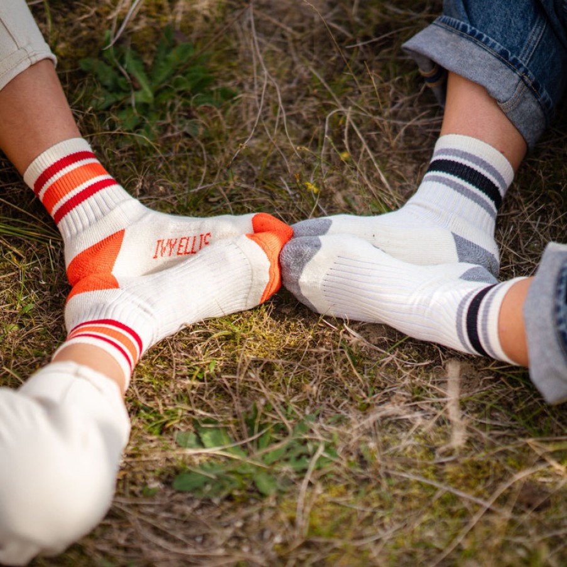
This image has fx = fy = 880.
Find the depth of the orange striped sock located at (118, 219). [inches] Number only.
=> 37.3
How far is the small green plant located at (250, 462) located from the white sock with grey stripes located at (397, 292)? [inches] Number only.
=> 8.6
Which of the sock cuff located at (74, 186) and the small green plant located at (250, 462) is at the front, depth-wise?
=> small green plant
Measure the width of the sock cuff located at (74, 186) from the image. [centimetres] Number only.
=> 9.3
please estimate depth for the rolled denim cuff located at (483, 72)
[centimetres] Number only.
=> 95.3
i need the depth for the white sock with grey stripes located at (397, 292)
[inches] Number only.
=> 34.4
